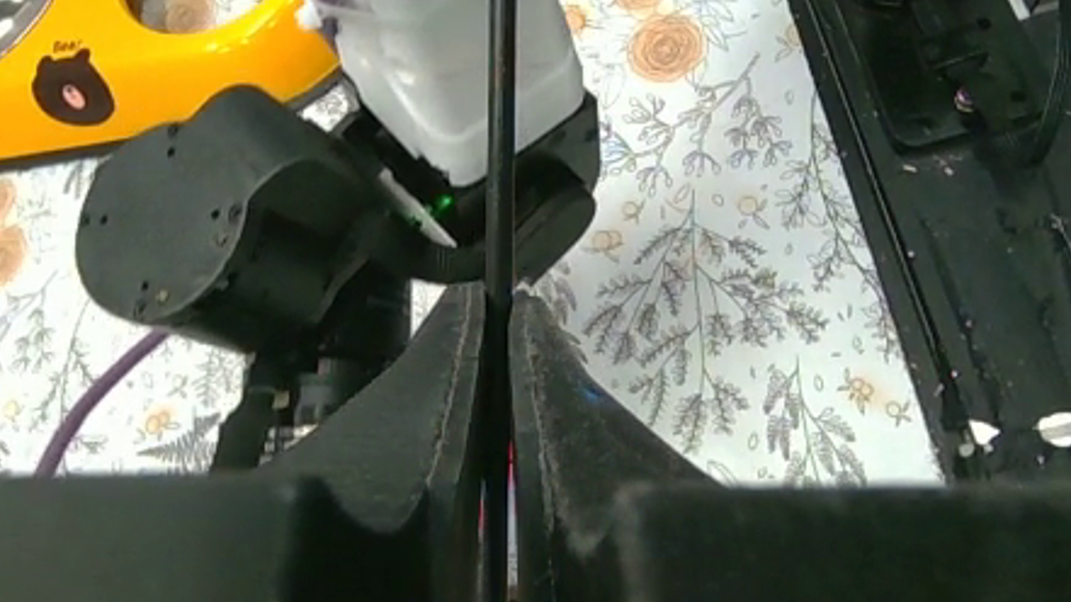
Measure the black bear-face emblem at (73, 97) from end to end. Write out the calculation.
Real size ≈ 4.1 cm
Edge pixels: (54, 58), (86, 124)
Size in the image = sqrt((86 - 54)^2 + (124 - 58)^2) = 73 px
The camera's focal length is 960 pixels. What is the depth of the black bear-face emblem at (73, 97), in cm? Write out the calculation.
Depth = focal length * real size / size in the image = 960 * 4.1 / 73 = 53.9 cm
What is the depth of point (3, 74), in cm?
55.8
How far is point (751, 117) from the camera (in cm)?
45.6
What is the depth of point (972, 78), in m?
0.422
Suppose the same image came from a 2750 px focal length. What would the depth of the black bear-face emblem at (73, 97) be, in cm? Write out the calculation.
Depth = focal length * real size / size in the image = 2750 * 4.1 / 73 = 154.5 cm
